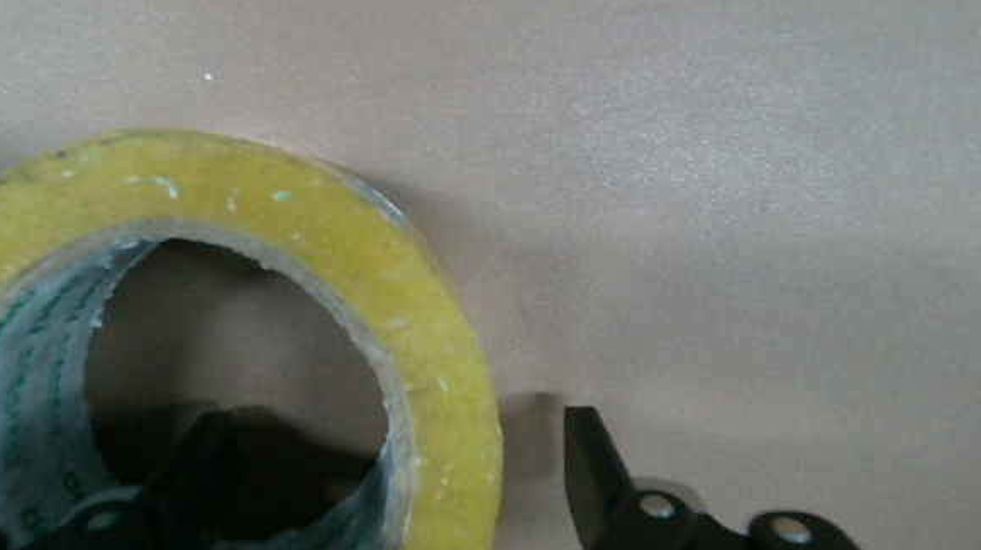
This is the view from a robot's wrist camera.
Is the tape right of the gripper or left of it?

Confirmed: left.

